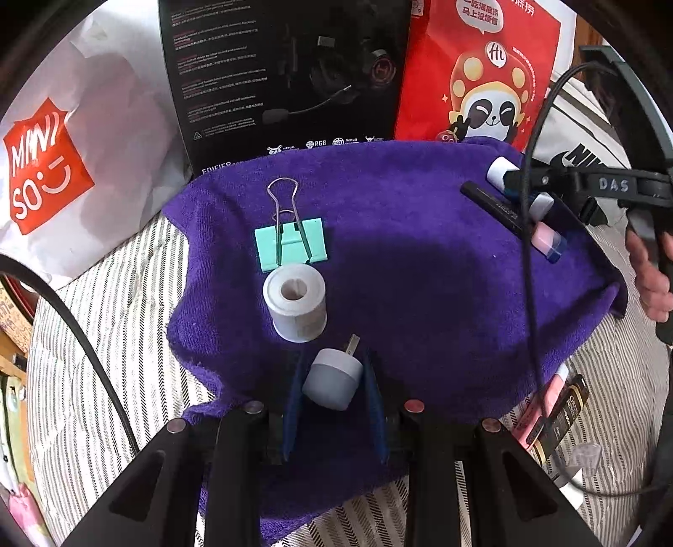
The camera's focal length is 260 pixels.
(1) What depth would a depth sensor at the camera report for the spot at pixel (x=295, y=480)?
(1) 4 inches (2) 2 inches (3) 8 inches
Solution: (1)
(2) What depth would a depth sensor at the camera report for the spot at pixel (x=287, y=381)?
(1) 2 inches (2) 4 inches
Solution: (2)
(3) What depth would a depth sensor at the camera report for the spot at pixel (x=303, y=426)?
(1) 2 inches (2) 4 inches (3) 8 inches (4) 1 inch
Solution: (2)
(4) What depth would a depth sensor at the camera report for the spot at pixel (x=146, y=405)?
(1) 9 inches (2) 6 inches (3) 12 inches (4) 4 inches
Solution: (4)
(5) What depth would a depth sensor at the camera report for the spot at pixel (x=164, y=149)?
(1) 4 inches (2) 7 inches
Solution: (2)
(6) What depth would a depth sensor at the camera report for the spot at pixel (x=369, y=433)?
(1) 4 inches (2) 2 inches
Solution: (1)
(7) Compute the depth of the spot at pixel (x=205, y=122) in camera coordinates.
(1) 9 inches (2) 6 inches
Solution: (2)
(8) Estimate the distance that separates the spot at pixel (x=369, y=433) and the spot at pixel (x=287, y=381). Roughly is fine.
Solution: 2 inches
